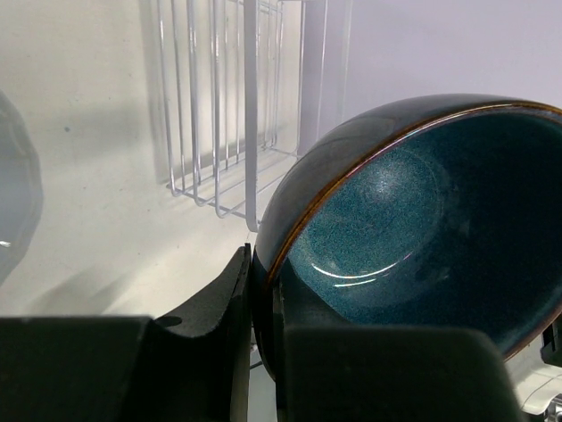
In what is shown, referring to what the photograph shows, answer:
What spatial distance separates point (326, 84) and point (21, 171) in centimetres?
59.6

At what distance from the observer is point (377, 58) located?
651 mm

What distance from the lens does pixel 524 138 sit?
12.8 centimetres

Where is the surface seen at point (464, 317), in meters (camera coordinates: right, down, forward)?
(0.092, 0.053, 0.174)

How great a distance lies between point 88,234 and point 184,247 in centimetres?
13.5

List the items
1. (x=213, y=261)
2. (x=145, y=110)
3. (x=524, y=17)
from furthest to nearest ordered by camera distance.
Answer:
(x=524, y=17), (x=213, y=261), (x=145, y=110)

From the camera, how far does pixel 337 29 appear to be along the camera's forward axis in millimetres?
657

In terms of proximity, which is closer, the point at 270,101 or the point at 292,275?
the point at 292,275

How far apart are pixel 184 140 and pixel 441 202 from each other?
27.3cm

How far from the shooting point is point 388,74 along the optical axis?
0.655 m

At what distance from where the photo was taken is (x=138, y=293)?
1.110 feet

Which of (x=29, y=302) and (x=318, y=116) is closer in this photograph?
(x=29, y=302)

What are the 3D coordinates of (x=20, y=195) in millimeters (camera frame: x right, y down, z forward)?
(-165, -10, 217)

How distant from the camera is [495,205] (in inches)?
6.40

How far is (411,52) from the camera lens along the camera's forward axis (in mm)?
627

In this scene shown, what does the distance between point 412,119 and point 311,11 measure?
0.661 m

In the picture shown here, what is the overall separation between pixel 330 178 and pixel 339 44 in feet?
2.140

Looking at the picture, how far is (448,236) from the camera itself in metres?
0.180

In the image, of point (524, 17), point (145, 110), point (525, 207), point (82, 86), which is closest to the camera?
point (525, 207)

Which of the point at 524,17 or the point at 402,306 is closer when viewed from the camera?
the point at 402,306

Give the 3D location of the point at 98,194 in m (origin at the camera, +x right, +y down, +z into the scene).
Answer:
(-0.144, -0.013, 0.274)

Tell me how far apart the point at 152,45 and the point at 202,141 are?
11.7cm

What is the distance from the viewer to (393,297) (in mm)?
186
